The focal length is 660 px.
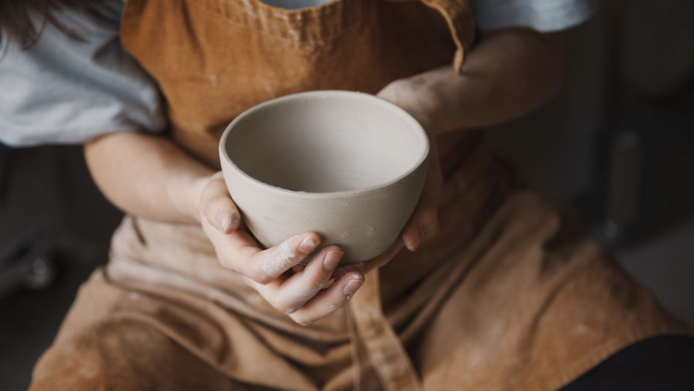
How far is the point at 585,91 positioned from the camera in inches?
55.4

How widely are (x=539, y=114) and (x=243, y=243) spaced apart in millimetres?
1014

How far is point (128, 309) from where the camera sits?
68cm

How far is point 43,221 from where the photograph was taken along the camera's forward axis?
1.29 meters

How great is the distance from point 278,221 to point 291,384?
0.88 feet

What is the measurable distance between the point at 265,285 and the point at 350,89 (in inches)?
9.2

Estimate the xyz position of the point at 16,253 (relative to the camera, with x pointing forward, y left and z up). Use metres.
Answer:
(1.22, 0.61, -0.11)

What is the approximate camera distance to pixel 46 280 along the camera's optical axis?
4.51 ft

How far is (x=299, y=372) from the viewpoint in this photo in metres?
0.68

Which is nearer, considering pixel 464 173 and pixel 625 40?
pixel 464 173

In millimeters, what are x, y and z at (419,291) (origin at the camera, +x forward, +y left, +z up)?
(730, -81, -106)

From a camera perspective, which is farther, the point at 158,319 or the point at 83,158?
the point at 83,158

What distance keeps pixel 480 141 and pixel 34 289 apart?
1.05 metres

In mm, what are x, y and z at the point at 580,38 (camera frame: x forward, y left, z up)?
(1338, -475, 319)

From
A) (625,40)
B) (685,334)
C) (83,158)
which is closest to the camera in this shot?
(685,334)

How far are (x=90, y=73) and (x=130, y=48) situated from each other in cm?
6

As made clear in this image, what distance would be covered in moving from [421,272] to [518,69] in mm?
252

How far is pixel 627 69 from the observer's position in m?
1.91

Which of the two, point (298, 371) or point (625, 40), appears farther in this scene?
point (625, 40)

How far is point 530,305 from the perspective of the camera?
694 millimetres

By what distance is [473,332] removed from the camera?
0.70 meters

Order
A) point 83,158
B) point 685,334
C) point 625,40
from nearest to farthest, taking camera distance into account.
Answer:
point 685,334, point 83,158, point 625,40

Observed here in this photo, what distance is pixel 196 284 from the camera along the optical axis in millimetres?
724
